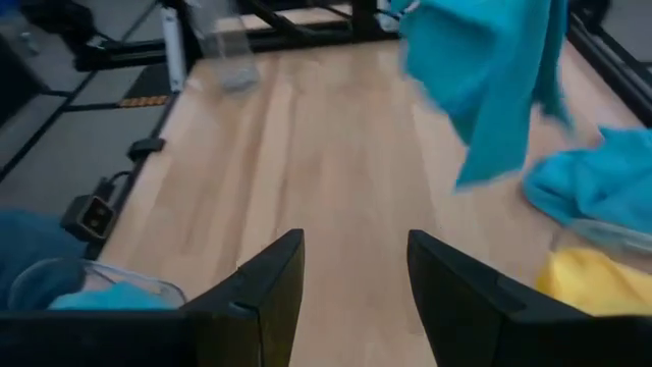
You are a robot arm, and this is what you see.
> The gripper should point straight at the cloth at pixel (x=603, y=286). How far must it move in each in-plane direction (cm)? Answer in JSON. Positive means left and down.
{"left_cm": -18.4, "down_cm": 9.3}
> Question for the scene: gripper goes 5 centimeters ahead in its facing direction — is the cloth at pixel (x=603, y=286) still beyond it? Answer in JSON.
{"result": true}
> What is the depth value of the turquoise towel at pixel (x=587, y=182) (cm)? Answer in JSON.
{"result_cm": 35.6}
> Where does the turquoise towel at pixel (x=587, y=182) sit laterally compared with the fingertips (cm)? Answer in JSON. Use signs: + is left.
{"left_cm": -27.0}
